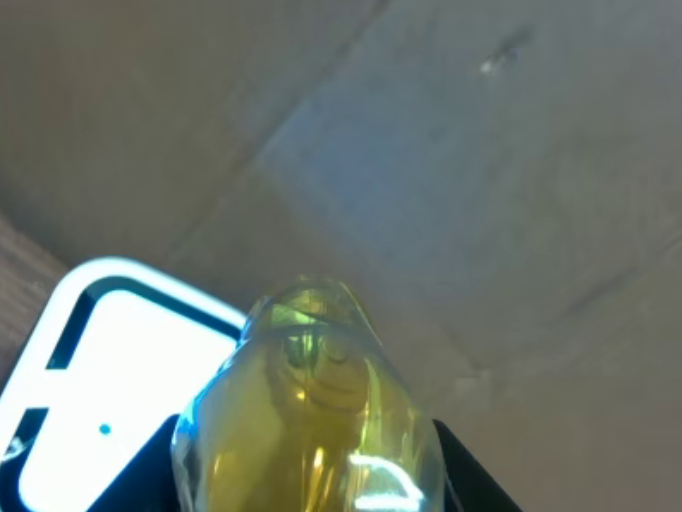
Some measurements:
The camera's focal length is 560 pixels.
> Which of these two is further from the camera: the surface at (115, 426), the surface at (545, 466)?
surface at (545, 466)
> Find the depth of the surface at (304, 277). In mm, please. Digits only.
262
> Quick check: how far is the surface at (249, 85) from the surface at (469, 401), in mm? Digits only.
176
